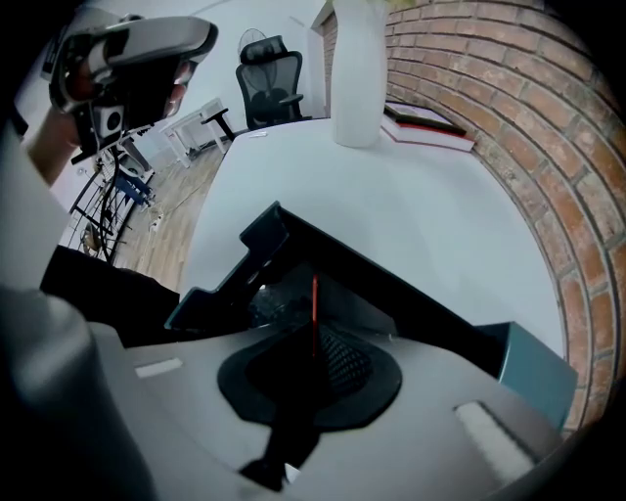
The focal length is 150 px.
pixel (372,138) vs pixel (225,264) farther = pixel (372,138)
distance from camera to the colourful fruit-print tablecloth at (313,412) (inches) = Not in frame.
